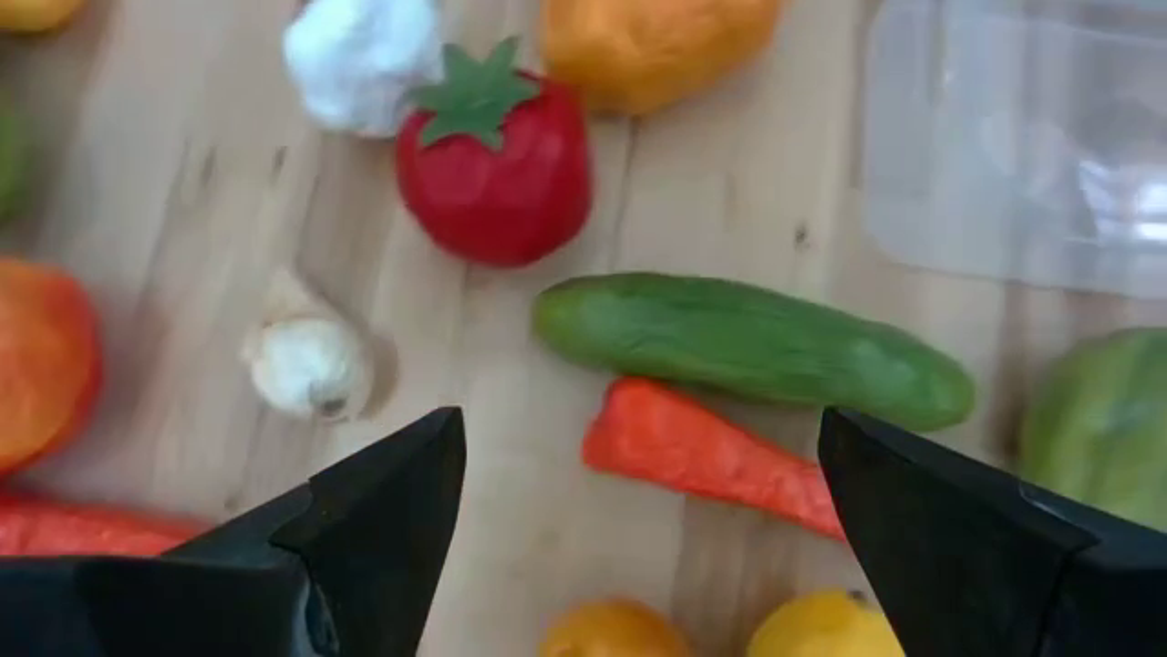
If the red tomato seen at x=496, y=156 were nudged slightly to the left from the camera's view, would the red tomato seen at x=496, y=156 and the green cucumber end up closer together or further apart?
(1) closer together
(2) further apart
(2) further apart

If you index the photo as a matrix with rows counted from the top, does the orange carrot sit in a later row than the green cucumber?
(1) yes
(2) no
(1) yes

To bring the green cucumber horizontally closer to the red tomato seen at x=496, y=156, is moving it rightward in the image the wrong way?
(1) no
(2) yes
(2) yes

